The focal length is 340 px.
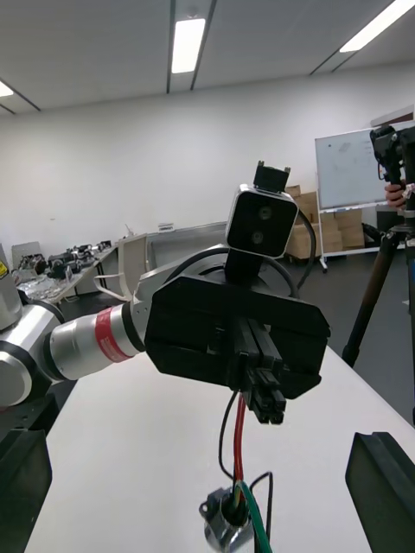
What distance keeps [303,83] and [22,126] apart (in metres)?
4.15

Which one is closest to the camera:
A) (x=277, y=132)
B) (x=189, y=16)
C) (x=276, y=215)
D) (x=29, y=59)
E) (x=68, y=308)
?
(x=276, y=215)

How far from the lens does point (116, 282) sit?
3.13 metres

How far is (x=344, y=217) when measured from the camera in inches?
188.11

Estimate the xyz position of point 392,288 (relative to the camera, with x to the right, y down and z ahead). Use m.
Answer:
(2.098, 0.119, 3.741)

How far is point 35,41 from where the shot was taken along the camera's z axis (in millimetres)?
3210

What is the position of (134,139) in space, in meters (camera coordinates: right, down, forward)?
(-1.000, -2.026, 4.967)

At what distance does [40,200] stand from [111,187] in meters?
1.07

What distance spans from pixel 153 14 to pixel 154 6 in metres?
0.11

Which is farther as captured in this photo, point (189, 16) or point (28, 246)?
point (28, 246)

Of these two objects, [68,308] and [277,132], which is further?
[277,132]

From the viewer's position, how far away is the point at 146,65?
396.3 cm

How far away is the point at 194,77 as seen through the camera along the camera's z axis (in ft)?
14.68

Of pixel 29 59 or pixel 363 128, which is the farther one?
pixel 363 128

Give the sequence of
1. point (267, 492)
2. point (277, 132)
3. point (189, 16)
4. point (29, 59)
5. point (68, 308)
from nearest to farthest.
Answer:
point (267, 492)
point (189, 16)
point (29, 59)
point (68, 308)
point (277, 132)

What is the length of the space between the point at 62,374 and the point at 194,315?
0.30 m

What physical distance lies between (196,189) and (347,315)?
9.741ft

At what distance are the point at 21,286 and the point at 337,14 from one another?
4.07 m

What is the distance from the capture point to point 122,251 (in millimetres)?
2916

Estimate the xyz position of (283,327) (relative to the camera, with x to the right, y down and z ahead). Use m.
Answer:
(0.052, 0.033, 0.222)

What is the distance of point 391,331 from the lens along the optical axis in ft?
9.02

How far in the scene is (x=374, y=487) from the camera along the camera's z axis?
83 mm

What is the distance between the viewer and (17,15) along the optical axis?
281.2 centimetres
